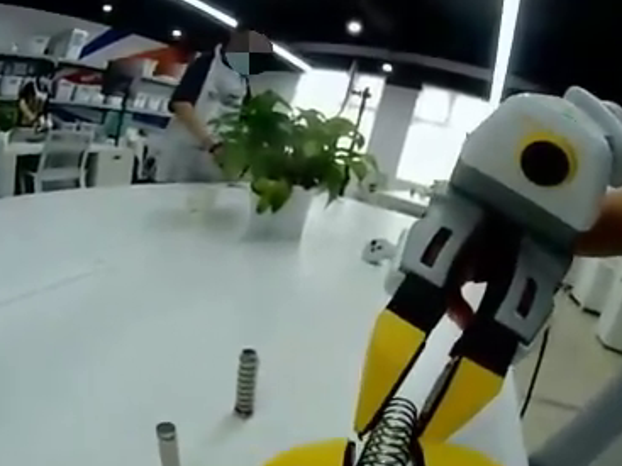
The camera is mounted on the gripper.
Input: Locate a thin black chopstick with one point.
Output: I can't tell, because I don't see any thin black chopstick.
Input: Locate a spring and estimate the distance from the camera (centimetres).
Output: (385,444), 10cm
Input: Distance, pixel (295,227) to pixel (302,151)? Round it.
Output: 18cm.
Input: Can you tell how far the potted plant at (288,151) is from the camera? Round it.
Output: 79cm.
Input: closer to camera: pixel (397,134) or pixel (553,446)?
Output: Pixel (553,446).
